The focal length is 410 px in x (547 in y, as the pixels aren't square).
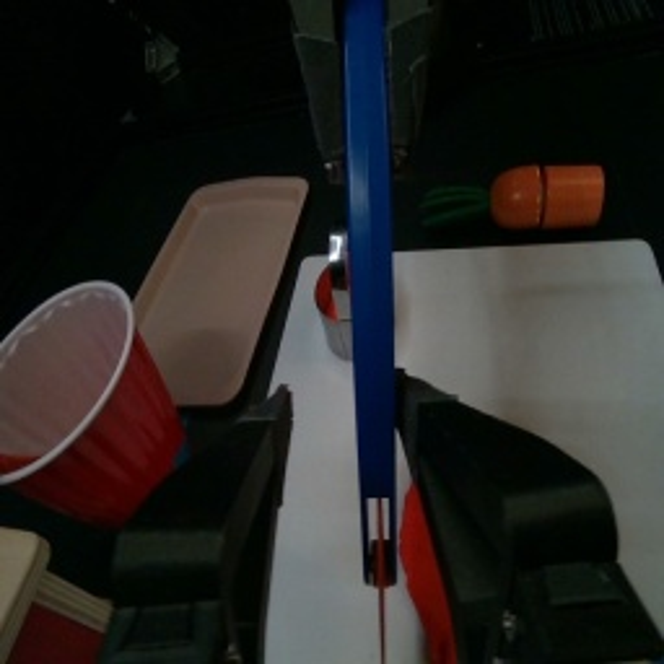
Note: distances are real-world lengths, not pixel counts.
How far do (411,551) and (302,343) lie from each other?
0.149 m

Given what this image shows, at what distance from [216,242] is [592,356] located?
1.121ft

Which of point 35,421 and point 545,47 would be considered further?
point 545,47

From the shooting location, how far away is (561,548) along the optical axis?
7.2cm

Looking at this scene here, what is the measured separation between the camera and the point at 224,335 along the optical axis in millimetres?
351

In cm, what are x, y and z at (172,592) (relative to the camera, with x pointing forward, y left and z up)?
(6.9, 2.7, -3.3)

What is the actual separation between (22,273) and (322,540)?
451 millimetres

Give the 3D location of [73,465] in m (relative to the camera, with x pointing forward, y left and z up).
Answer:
(0.198, 0.128, -0.048)

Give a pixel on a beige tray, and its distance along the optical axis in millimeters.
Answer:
(221, 247), 415 millimeters

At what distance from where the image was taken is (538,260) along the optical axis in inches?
12.07

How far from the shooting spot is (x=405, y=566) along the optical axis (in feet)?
0.712

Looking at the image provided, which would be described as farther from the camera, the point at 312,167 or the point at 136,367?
the point at 312,167

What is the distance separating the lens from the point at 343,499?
0.254m

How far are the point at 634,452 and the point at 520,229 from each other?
0.148 metres

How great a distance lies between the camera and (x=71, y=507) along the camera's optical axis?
0.709ft

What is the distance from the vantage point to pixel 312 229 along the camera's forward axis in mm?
395

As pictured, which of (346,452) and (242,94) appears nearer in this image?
(346,452)

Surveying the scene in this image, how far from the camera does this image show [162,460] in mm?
247
